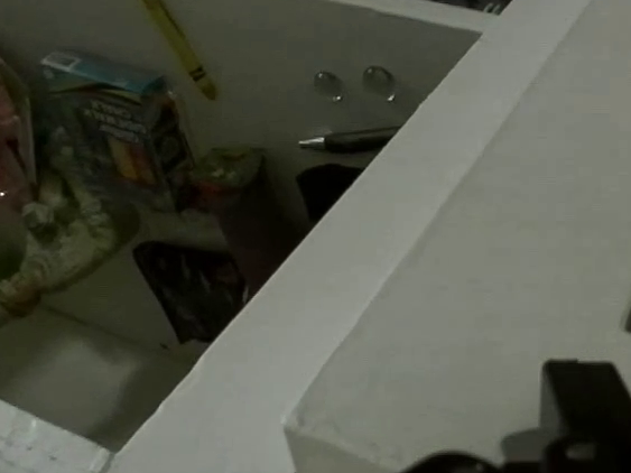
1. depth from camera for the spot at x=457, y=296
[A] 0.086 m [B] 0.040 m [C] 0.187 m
C
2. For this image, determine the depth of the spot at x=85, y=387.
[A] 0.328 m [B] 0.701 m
B
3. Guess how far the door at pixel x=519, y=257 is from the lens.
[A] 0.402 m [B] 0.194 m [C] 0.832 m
B
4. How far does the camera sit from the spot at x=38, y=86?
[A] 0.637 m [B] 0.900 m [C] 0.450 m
A
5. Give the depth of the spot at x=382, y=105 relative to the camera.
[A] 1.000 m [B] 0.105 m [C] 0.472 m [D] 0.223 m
C
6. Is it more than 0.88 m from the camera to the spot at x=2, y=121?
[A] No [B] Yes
A
